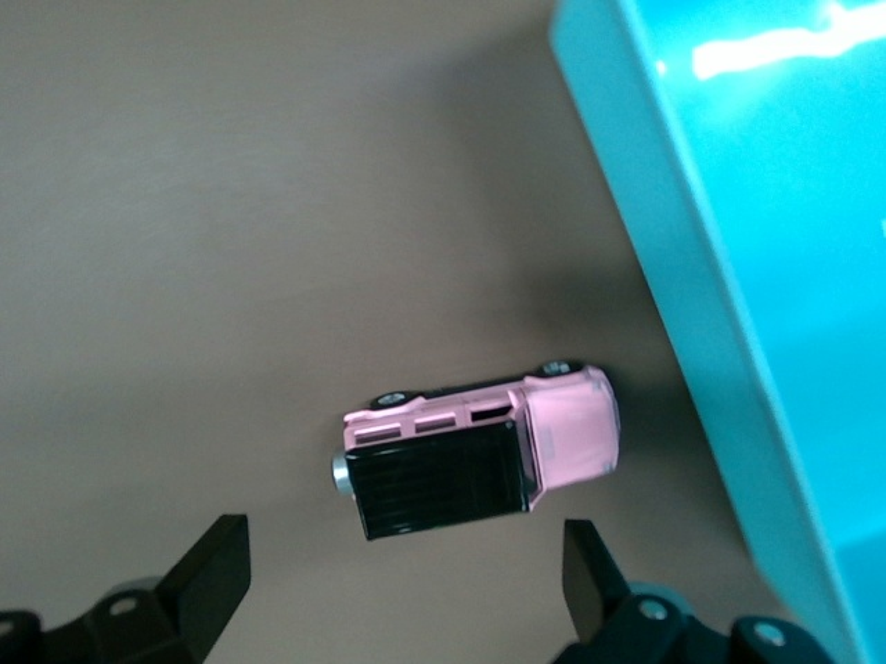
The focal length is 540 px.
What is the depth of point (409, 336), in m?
0.261
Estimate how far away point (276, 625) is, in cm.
28.9
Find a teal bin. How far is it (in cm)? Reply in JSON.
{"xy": [734, 116], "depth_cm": 24.0}
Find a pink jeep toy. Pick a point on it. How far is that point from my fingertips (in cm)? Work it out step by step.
Where the fingertips would meet: at (411, 529), depth ≈ 16.4 cm
Pink jeep toy: at (450, 455), depth ≈ 22.8 cm
Forward = object depth - fingertip depth = 22.8 - 16.4 = 6.4 cm
Right of the fingertips ≈ 1.3 cm
Down from the fingertips ≈ -0.8 cm
Straight-line distance = √(forward² + right² + down²) = √(6.4² + 1.3² + (-0.8)²) = 6.6 cm
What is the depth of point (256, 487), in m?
0.273
